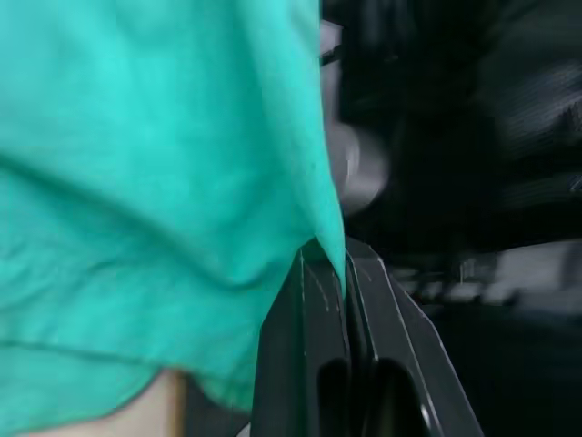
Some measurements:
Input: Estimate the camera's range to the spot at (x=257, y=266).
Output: Maybe 3.7 in.
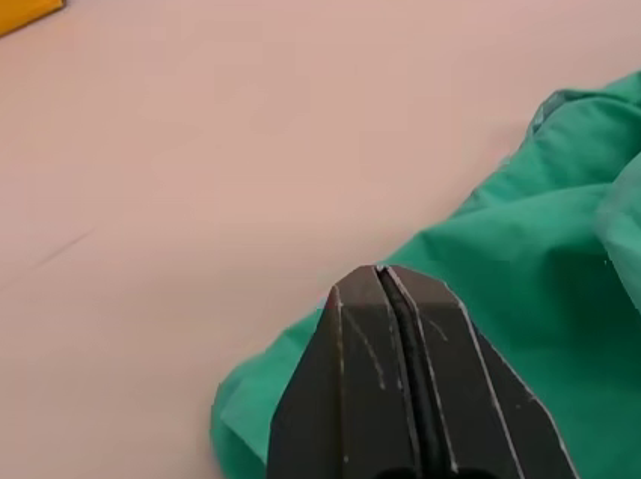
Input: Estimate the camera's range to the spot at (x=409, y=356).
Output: Maybe 2.7 in.
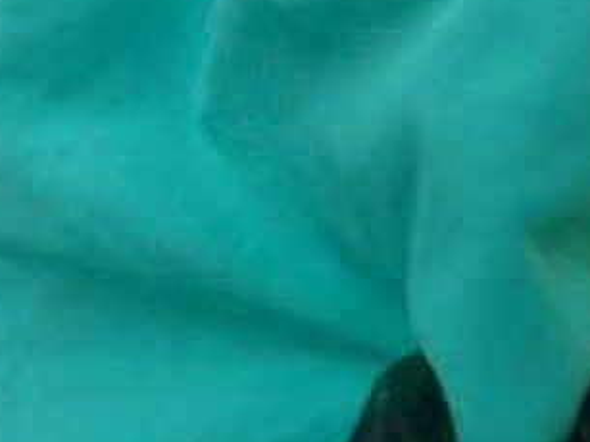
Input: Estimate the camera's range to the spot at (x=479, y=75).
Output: Maybe 2.8 in.
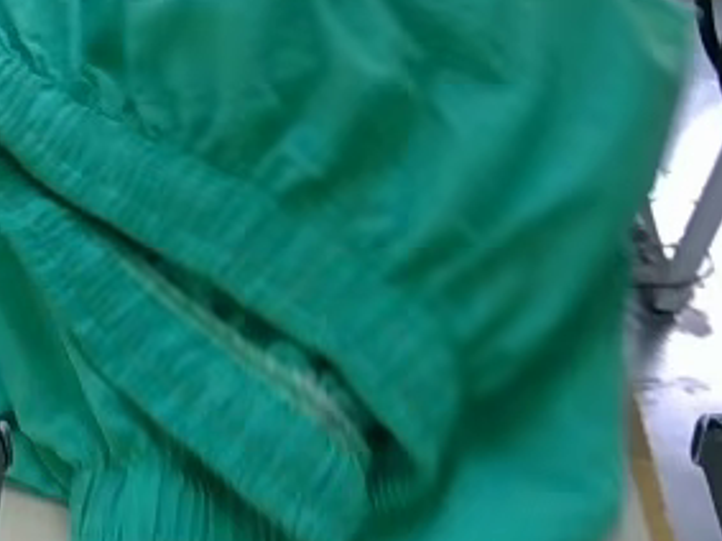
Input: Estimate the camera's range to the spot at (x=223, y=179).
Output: Maybe 8.9 in.
